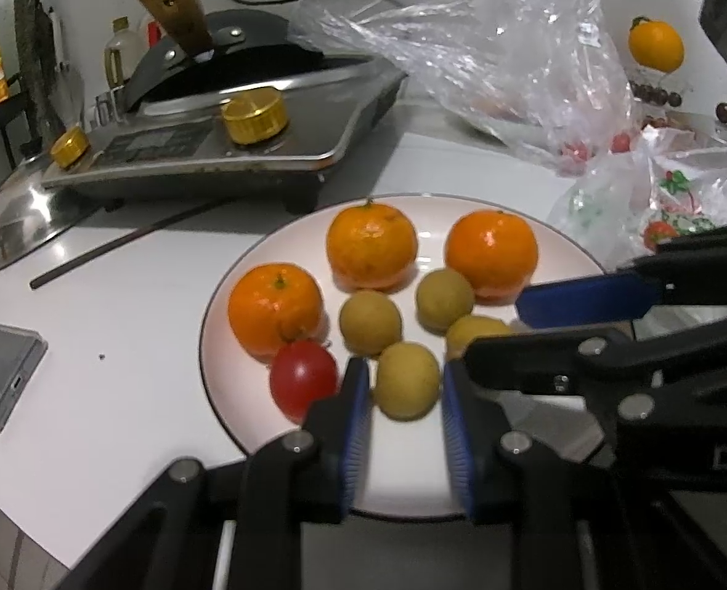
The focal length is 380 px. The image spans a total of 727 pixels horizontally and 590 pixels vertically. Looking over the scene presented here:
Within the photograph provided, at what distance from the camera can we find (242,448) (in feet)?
0.326

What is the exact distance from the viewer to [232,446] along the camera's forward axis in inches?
5.28

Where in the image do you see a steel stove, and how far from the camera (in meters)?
(207, 151), 0.215 meters

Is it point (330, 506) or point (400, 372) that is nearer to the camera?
point (330, 506)

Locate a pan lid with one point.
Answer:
(16, 231)

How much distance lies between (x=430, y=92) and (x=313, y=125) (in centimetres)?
20.7

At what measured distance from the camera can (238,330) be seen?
14.0 cm

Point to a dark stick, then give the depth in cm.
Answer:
[121, 243], 26.4 cm

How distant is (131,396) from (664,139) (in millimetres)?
401

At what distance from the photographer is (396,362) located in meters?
0.125

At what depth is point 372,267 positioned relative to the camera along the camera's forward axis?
6.61 inches

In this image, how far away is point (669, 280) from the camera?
10.2cm

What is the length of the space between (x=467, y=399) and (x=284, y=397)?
0.060m

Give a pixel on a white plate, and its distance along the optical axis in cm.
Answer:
(405, 470), 11.5 cm

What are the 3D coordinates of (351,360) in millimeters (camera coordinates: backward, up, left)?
(-120, -21, 4)

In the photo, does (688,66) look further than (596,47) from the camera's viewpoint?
Yes

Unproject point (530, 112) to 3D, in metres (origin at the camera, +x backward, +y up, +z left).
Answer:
(-0.314, 0.180, -0.162)

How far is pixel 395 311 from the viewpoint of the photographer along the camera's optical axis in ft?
0.488

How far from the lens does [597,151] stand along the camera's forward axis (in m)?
0.301

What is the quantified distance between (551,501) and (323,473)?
47mm

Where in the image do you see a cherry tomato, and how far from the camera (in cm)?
[304,376], 12.2 cm
